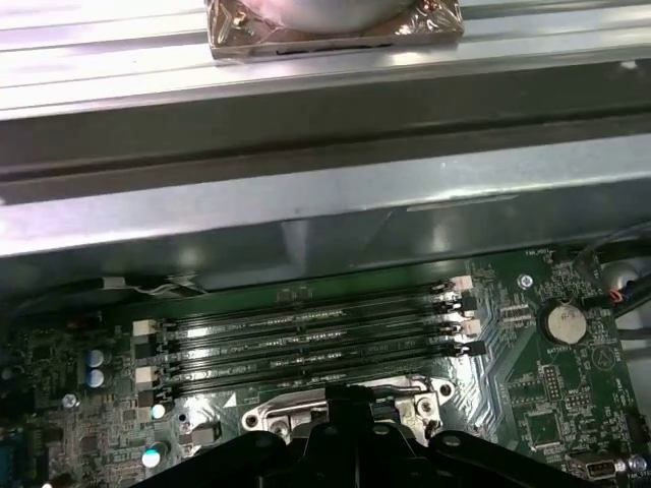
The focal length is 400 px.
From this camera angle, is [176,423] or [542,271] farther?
[542,271]

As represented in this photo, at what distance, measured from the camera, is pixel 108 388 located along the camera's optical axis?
0.628 feet

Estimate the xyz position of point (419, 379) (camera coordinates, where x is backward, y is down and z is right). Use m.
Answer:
(-0.196, 0.063, 0.047)

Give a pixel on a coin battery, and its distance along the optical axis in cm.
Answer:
(563,323), 20.1 cm

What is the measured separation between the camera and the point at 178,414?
0.625 feet

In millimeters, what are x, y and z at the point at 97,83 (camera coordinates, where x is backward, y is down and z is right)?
(-239, -100, -136)

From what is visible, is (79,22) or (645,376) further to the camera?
(79,22)

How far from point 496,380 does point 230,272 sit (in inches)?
5.56

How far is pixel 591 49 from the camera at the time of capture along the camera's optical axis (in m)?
0.263

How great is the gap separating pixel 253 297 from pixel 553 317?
15.1cm

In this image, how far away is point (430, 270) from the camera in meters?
0.207

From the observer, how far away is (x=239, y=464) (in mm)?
92

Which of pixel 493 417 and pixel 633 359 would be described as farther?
pixel 633 359

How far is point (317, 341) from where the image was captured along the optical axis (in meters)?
0.198

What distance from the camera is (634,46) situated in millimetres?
264

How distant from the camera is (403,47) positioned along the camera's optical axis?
0.259 meters

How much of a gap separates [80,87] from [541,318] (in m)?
0.291

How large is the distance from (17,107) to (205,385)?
0.196 meters
